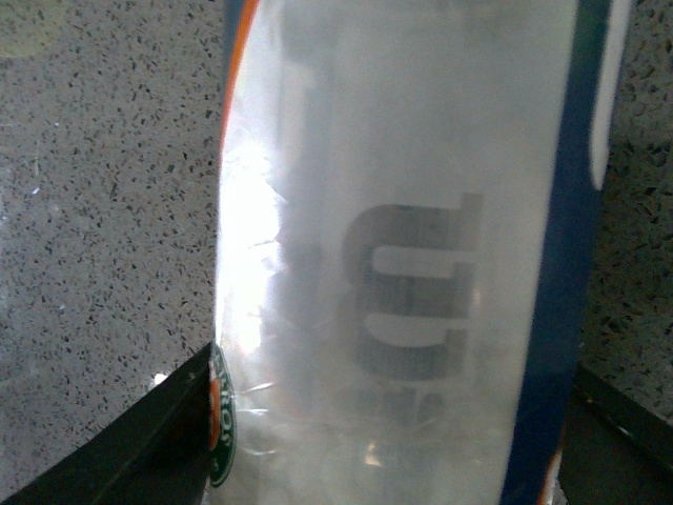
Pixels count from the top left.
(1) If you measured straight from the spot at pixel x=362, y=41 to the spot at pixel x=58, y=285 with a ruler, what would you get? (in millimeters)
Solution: 178 mm.
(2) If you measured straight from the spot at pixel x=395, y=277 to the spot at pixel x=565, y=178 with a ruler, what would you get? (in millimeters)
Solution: 30 mm.
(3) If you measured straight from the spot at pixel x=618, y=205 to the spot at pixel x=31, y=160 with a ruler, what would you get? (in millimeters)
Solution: 221 mm.
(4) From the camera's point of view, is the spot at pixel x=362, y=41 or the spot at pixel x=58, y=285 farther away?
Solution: The spot at pixel x=58, y=285.
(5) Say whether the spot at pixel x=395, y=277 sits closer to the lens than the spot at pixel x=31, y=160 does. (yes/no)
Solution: Yes.
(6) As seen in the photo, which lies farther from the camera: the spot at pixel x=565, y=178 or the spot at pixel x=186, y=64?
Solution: The spot at pixel x=186, y=64.
